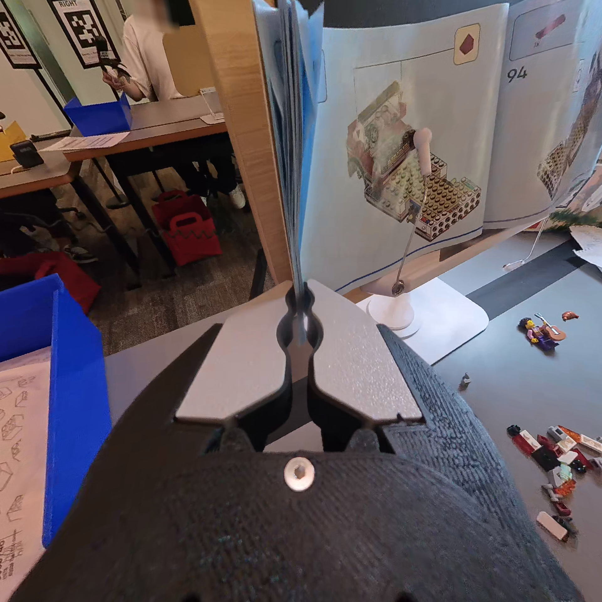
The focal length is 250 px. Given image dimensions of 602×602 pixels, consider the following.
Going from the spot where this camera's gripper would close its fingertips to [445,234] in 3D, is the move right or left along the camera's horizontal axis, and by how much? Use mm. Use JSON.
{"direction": "right", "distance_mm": 103}

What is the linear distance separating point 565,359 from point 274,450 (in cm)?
35.2

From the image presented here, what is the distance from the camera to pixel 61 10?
4.854 feet

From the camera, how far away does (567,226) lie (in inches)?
17.65

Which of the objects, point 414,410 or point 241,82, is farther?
point 241,82

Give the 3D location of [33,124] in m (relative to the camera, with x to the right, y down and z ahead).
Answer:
(-2.997, -1.973, 2.825)

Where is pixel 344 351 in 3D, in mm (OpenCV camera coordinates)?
(14, 17, 84)

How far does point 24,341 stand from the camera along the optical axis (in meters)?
0.313

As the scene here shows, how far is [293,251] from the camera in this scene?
0.108 m

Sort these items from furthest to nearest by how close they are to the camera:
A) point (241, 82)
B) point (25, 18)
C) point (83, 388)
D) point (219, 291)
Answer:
point (25, 18) > point (219, 291) > point (83, 388) > point (241, 82)

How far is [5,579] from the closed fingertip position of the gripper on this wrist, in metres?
0.293

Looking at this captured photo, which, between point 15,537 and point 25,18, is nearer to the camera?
point 15,537

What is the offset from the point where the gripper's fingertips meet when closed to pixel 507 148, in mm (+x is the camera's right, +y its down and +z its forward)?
(138, -93, 24)

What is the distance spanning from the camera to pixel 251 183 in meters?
0.112

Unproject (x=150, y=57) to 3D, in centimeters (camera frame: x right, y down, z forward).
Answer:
(-78.9, -127.8, 132.6)

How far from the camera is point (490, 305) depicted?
359 mm

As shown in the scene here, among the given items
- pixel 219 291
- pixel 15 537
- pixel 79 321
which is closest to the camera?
pixel 15 537

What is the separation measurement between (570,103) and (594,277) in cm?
36.1

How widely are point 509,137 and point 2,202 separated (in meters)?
1.591

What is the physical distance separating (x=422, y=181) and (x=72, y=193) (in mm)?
3481

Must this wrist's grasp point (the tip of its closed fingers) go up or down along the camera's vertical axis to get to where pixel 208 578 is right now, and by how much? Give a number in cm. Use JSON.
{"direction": "down", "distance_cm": 5.1}

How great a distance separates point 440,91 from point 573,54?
0.094 meters

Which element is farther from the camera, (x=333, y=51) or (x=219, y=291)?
(x=219, y=291)

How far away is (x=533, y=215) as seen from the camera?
19.1 cm

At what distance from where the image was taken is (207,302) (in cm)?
142.1

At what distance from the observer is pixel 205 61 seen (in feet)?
3.487
